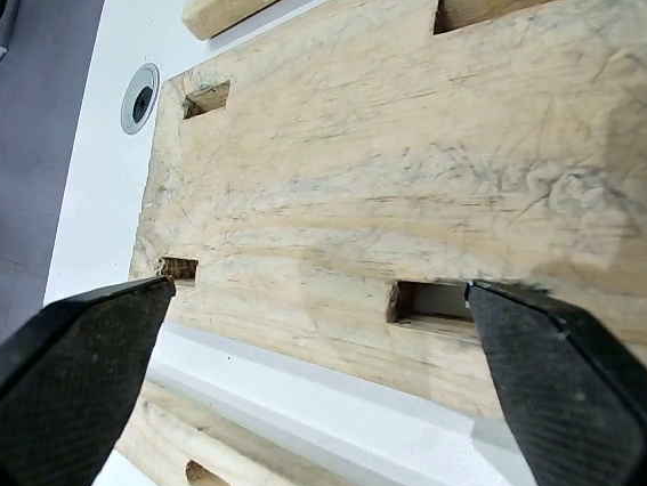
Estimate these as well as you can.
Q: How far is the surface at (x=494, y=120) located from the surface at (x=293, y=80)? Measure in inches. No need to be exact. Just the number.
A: 3
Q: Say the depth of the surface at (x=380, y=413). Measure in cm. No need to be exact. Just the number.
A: 12
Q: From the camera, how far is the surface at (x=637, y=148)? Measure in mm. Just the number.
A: 76
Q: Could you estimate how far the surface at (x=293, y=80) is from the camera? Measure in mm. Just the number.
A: 151
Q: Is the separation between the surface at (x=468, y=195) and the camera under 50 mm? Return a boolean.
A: false
